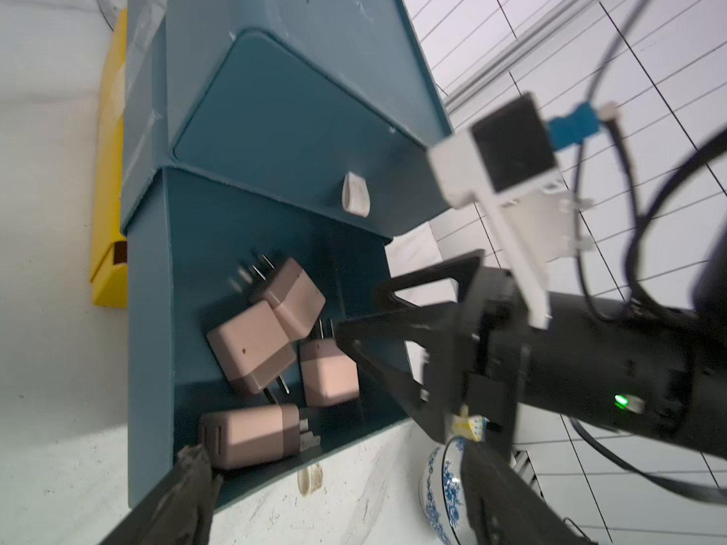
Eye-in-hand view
the blue-patterned bowl at (440, 485) depth from viewpoint: 7.4 cm
the blue-patterned bowl at (440, 485) left-right relation to gripper: right
